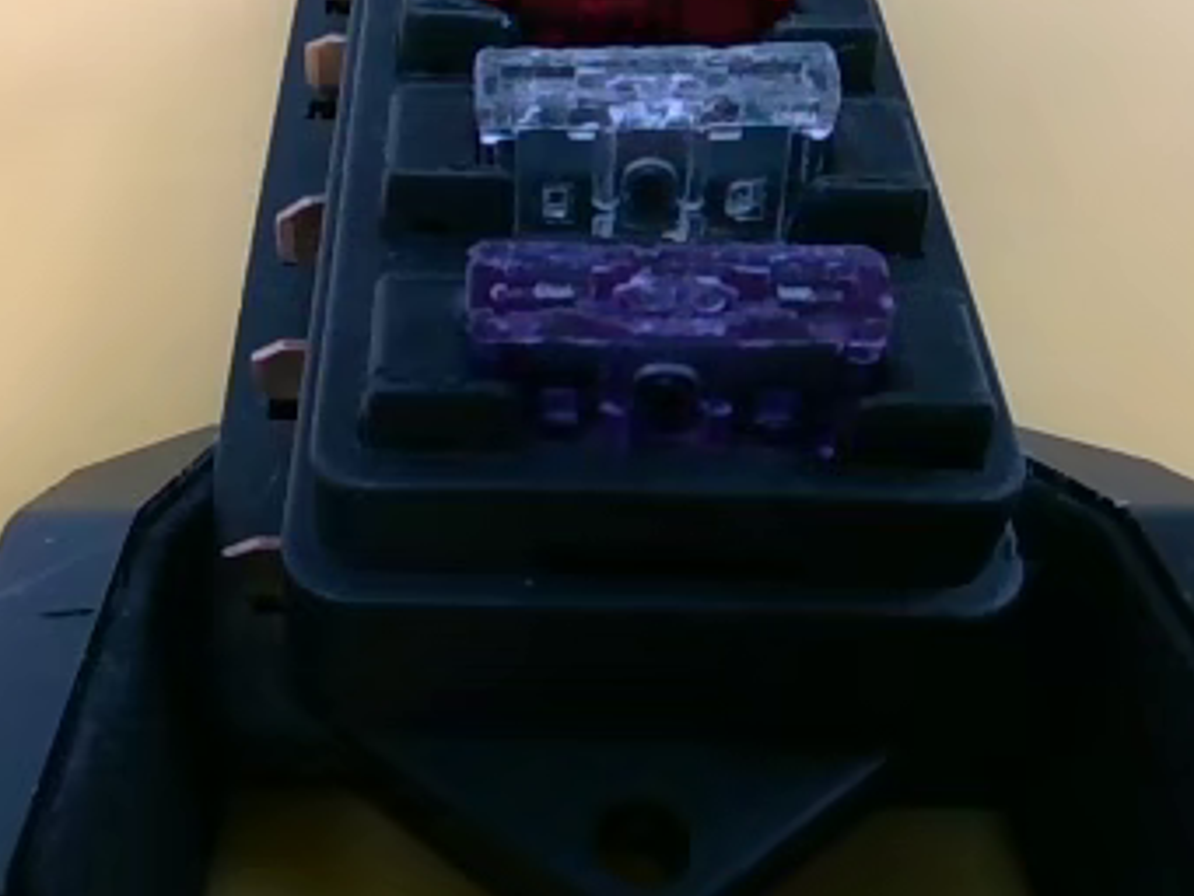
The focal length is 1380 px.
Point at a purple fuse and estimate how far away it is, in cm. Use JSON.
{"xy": [712, 344], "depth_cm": 7.1}
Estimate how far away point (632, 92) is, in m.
0.087
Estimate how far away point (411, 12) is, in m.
0.098
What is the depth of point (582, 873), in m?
0.070
